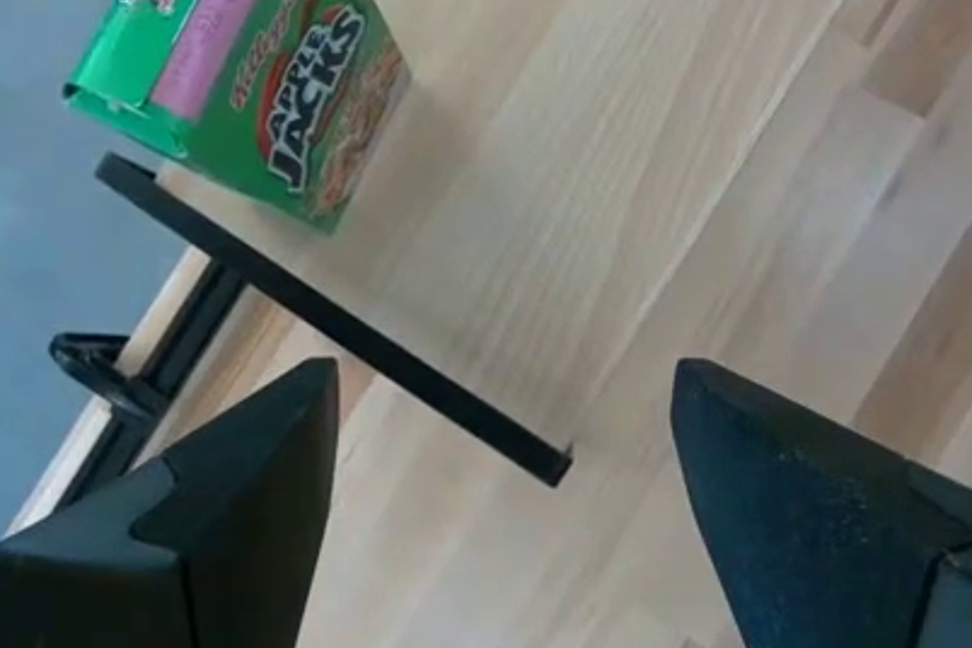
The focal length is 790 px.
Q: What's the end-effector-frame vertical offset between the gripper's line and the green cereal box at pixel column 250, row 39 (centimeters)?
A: up: 4.0 cm
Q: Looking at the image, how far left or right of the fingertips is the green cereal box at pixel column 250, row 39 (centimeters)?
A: left: 6.1 cm
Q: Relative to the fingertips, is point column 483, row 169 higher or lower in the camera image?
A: higher
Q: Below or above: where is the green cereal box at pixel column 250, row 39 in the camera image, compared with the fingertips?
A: above
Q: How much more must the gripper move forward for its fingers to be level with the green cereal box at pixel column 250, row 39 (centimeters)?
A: 11.1 cm
